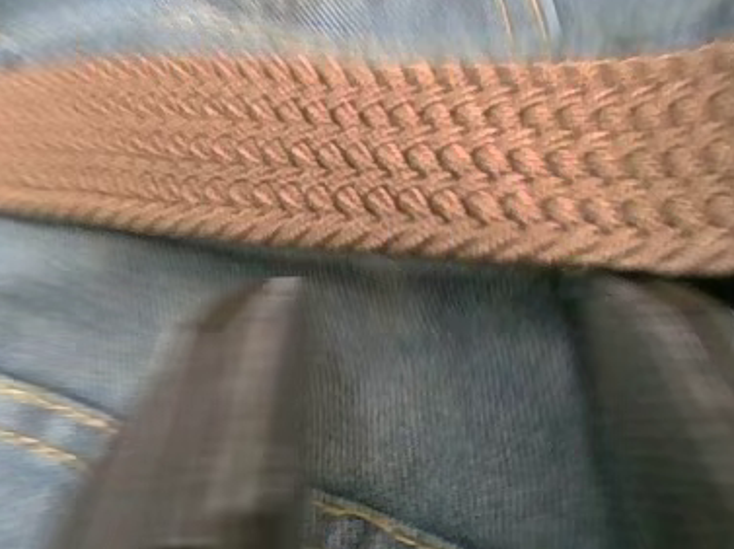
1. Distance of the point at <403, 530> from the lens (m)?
Roughly 0.095 m from the viewpoint.
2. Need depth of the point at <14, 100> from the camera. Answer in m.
0.131 m from the camera.
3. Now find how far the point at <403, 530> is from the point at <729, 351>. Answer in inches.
Roughly 1.8 in in a straight line.
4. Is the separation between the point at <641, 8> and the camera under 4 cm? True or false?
false
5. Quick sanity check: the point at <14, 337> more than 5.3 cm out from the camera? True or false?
true
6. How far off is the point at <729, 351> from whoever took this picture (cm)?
Roughly 6.9 cm from the viewpoint.
